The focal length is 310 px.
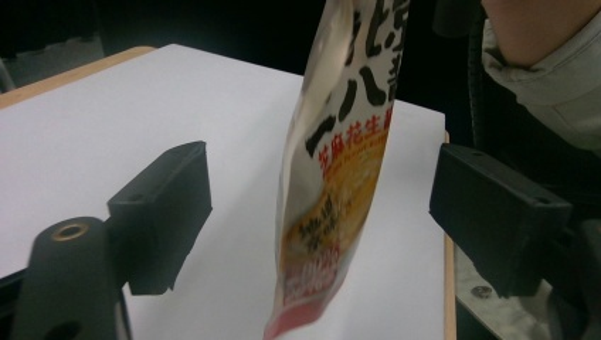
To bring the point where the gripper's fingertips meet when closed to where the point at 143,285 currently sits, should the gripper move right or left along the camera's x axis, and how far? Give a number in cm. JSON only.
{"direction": "left", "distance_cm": 4.5}

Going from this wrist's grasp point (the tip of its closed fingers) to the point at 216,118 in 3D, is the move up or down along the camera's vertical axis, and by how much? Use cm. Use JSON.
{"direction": "up", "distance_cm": 6.3}

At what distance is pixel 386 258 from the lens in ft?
0.86

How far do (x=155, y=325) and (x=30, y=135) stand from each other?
0.897 ft

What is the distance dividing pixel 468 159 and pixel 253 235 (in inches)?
8.01

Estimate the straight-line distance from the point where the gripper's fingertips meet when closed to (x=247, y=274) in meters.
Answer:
0.16

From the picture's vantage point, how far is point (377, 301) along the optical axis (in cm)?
23.1

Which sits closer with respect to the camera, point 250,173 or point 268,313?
point 268,313

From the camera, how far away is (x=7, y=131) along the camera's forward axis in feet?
1.08

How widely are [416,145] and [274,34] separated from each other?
67.3cm

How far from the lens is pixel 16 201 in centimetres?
26.0

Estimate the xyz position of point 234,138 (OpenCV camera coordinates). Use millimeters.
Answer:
(-79, -39, 370)

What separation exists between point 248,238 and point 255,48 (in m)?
0.84

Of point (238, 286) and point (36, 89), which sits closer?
point (238, 286)

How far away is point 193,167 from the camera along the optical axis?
0.302ft

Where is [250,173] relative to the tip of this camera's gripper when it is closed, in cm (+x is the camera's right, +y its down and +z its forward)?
(-5.8, 0.8, 21.7)

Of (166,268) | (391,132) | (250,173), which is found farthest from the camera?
(391,132)

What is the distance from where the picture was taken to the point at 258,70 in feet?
1.74

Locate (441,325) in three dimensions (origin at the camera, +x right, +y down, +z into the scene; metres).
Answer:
(0.103, 0.113, 0.222)

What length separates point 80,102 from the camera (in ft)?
1.28

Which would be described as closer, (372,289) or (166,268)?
(166,268)

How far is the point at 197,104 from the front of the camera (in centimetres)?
42.1

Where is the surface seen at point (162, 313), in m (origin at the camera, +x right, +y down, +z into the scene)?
(-0.093, 0.096, 0.205)

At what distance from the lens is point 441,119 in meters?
0.48

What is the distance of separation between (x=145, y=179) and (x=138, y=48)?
62.6 cm

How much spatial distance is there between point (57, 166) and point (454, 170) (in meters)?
0.35

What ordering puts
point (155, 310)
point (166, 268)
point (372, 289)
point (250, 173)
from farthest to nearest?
point (250, 173) > point (372, 289) > point (155, 310) > point (166, 268)
